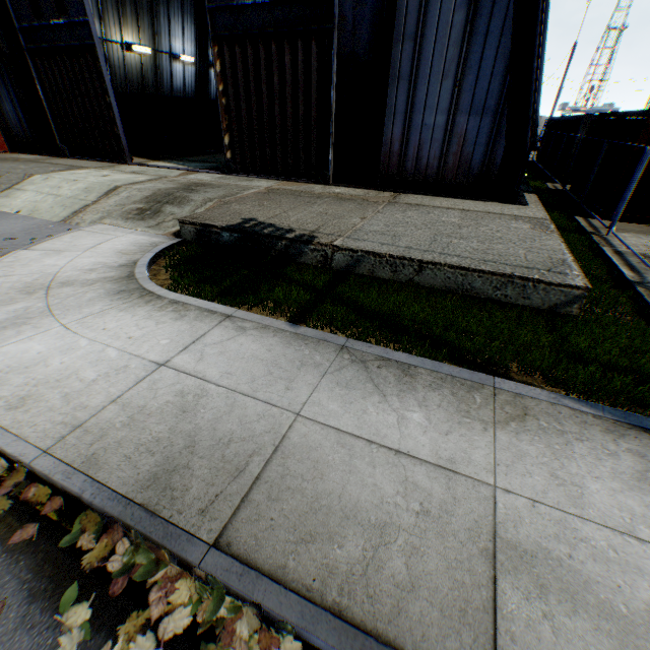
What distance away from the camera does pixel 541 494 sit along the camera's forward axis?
8.91 feet

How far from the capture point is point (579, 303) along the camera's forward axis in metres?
5.17

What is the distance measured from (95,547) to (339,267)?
5411 millimetres

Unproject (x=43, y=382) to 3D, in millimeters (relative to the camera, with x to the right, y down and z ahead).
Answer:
(-3193, 650, 3682)

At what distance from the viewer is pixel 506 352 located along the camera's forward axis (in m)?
4.46

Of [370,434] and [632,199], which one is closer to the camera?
[370,434]

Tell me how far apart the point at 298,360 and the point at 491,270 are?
367cm

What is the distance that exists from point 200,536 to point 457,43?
12185 millimetres

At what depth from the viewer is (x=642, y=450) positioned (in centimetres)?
311

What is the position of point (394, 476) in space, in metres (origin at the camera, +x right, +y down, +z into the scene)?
(0.60, 1.31, 2.81)

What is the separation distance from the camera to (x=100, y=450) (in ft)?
9.72

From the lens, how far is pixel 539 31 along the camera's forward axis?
794 centimetres

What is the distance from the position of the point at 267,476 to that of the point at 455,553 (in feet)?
5.04

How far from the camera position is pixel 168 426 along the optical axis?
3.21 metres

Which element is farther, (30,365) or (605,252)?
(605,252)

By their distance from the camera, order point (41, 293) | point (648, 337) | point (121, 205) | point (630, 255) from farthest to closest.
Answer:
point (121, 205) > point (630, 255) > point (41, 293) > point (648, 337)

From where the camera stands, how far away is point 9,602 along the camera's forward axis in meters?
2.19

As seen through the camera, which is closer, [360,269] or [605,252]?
[360,269]

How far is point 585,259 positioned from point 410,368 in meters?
6.67

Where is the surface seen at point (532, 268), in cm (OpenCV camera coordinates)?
(357, -97, 559)

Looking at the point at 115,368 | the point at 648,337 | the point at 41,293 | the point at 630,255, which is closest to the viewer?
the point at 115,368

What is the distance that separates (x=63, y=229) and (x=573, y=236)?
14.3 meters

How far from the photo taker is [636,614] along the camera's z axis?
2061 millimetres
